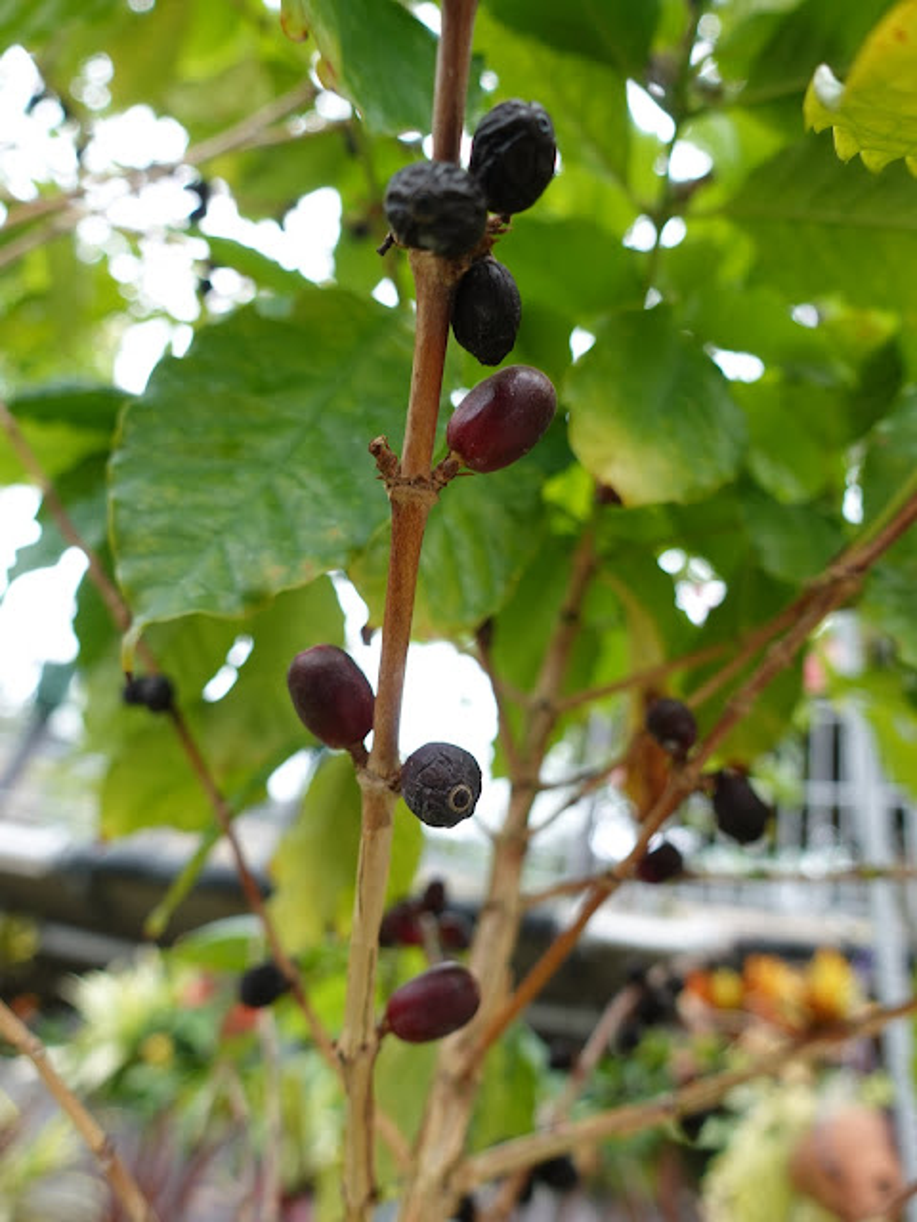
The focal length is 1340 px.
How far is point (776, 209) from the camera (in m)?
0.276
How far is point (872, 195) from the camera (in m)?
0.262
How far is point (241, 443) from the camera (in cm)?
22.0
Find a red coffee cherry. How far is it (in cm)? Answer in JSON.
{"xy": [501, 419], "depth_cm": 15.5}
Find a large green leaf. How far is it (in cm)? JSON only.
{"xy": [256, 457], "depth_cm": 21.8}
